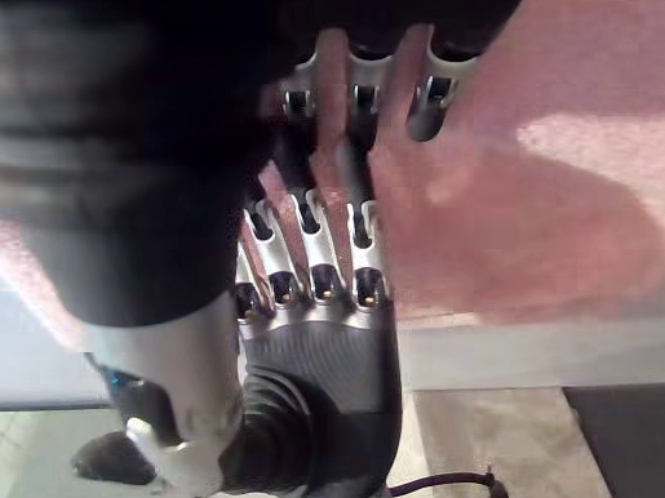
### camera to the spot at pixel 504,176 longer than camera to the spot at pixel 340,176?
yes

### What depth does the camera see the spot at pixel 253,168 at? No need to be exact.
about 61 mm

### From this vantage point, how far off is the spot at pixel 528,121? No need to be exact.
about 167 mm

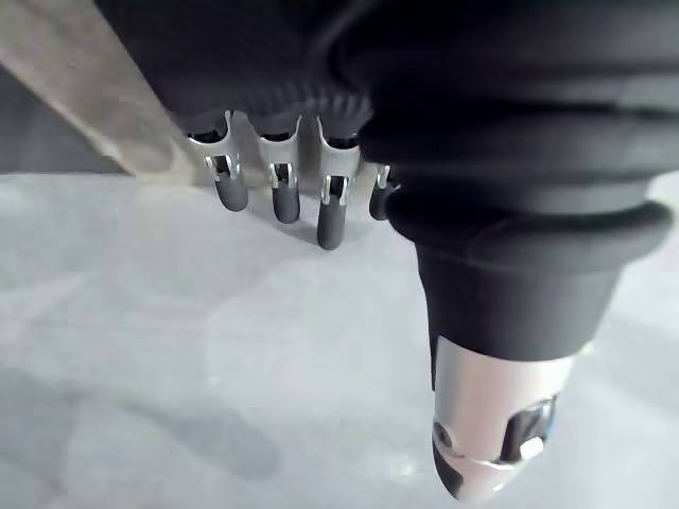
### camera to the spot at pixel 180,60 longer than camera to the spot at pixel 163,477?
no

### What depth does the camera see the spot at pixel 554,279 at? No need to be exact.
about 48 mm

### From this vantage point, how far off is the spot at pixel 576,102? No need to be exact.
about 39 mm

